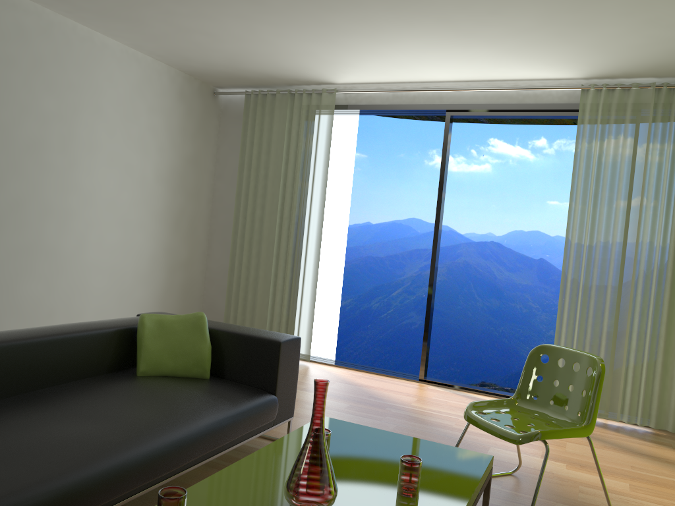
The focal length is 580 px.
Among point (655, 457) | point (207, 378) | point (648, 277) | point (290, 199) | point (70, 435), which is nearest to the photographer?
point (70, 435)

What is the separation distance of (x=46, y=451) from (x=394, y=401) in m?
2.90

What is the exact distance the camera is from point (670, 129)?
4.36 m

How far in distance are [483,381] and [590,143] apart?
730cm

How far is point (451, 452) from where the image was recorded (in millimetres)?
2452

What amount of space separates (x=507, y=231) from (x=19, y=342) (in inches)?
377

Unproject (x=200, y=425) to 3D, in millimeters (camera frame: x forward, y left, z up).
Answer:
(2508, 587, -740)

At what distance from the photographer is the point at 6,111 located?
398cm

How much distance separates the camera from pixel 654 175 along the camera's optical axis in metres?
4.36

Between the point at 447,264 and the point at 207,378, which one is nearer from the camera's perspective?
the point at 207,378

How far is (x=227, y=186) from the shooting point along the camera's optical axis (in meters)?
6.08

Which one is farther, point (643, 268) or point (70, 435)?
point (643, 268)

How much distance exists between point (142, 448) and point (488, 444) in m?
2.30

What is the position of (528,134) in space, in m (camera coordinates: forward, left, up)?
(10.82, -3.54, 2.20)

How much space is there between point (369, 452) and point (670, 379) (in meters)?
3.07

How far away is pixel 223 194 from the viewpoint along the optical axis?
6097mm

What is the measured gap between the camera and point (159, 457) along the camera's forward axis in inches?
87.9

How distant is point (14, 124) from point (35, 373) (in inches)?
85.9

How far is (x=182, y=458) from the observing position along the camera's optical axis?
2365 mm

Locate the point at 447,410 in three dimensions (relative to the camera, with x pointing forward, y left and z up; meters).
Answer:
(4.37, -0.83, -1.18)

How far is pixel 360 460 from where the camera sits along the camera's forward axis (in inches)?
89.0

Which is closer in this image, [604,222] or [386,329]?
[604,222]

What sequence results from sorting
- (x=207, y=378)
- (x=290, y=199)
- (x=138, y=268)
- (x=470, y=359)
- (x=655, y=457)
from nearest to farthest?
(x=207, y=378) < (x=655, y=457) < (x=138, y=268) < (x=290, y=199) < (x=470, y=359)
